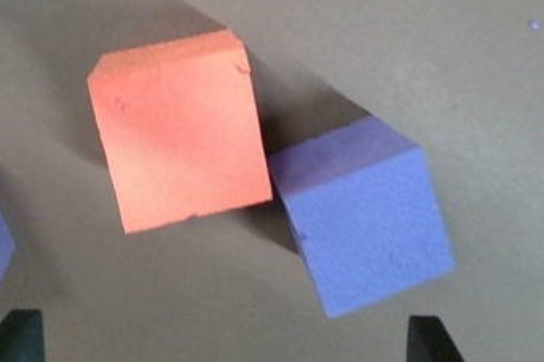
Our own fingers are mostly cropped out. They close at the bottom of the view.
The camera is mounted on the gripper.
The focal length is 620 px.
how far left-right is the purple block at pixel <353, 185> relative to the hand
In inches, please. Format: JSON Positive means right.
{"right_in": 1.8}
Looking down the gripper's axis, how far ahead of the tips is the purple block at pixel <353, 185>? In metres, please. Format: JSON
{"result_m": 0.087}
